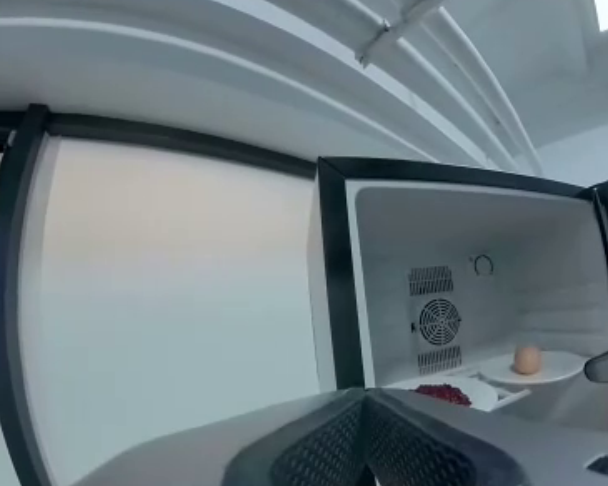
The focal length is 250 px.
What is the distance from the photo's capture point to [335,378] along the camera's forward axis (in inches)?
6.71

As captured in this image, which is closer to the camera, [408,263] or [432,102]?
[408,263]

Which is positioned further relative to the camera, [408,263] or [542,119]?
[542,119]

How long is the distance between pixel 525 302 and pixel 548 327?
0.214ft

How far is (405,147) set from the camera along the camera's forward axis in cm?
119.6

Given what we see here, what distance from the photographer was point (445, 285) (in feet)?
1.294

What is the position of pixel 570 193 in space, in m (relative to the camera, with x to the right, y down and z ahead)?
(0.348, -0.078, 0.220)

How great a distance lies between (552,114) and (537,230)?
9.620 ft

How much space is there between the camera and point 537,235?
311mm

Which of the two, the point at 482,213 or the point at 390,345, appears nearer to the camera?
the point at 482,213

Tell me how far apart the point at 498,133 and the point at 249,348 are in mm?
1923

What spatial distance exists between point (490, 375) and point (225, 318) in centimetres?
83.0

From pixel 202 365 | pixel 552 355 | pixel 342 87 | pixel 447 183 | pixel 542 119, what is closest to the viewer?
pixel 447 183

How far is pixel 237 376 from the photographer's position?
2.756 feet

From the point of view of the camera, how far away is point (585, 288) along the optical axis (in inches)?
8.77

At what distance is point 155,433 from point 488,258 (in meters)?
1.071

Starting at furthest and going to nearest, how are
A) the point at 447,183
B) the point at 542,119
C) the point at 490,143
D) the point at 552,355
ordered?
the point at 542,119, the point at 490,143, the point at 552,355, the point at 447,183

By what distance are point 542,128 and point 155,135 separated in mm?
3276

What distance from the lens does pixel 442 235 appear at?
0.339 m

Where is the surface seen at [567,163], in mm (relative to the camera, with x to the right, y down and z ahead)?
(2530, -885, 1625)

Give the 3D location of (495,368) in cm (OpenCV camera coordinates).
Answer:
(28.5, 19.1, 28.2)

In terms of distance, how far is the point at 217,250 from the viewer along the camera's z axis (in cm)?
94.1

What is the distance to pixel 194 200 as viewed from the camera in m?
0.945
